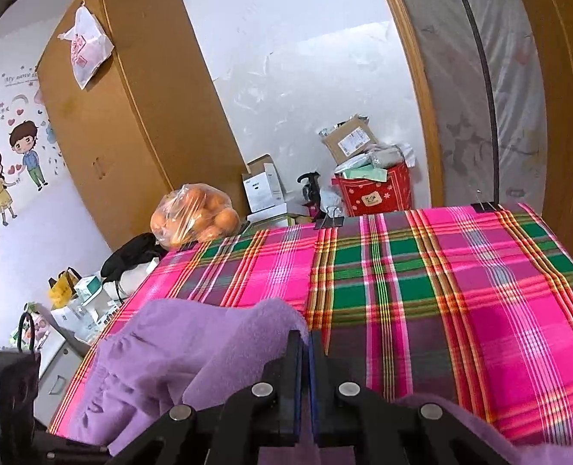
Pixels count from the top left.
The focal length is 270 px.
Say the depth of the spot at [375, 181].
[A] 56.9 cm
[B] 33.8 cm
[C] 96.0 cm
[C] 96.0 cm

What distance separates the spot at [228, 272] from the camera?
[A] 65.5 cm
[B] 41.7 cm
[C] 102.7 cm
[B] 41.7 cm

Distance, the spot at [400, 292] to the spot at [192, 105]?
[A] 122.0 cm
[B] 62.3 cm
[A] 122.0 cm

Depth reading at the spot at [371, 133]?
[A] 49.0 cm
[B] 105.1 cm
[B] 105.1 cm

